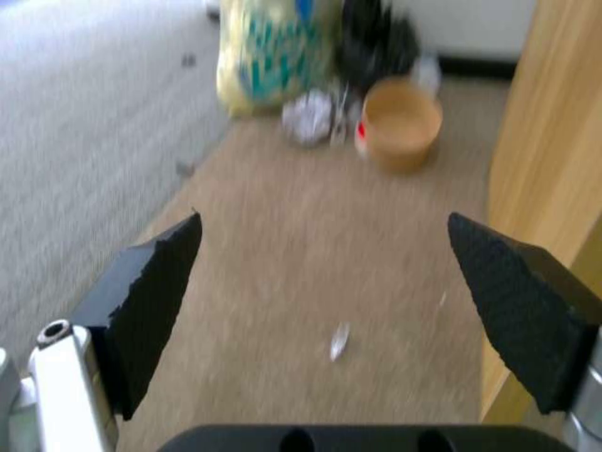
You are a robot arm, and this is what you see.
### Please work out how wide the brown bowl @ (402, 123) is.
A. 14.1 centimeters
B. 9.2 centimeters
A

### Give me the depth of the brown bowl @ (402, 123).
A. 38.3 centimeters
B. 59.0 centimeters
B

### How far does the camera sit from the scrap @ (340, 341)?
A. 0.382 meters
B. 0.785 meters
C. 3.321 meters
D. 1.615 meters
A

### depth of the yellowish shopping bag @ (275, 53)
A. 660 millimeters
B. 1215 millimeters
A

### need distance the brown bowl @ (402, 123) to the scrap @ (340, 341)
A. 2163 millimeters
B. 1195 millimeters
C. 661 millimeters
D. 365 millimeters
D

